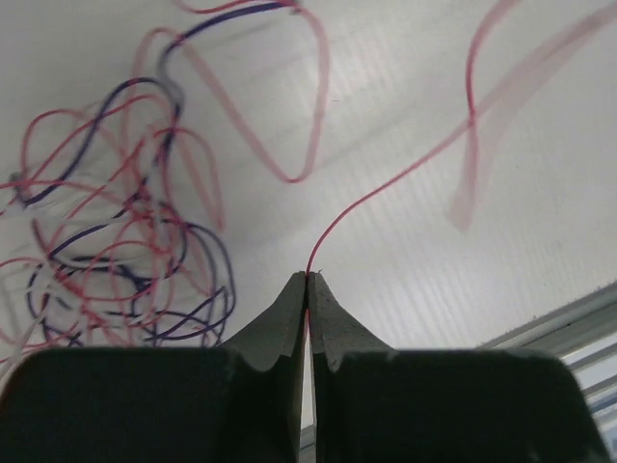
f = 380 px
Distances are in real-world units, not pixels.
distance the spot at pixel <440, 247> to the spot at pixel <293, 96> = 0.113 metres
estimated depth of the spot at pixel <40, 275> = 0.189 metres
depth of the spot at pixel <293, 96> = 0.170 metres
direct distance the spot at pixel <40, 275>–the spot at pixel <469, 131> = 0.226 metres
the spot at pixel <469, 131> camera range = 0.183 metres
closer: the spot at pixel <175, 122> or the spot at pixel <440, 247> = the spot at pixel <175, 122>
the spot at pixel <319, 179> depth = 0.185 metres
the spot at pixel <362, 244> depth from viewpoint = 0.200 metres
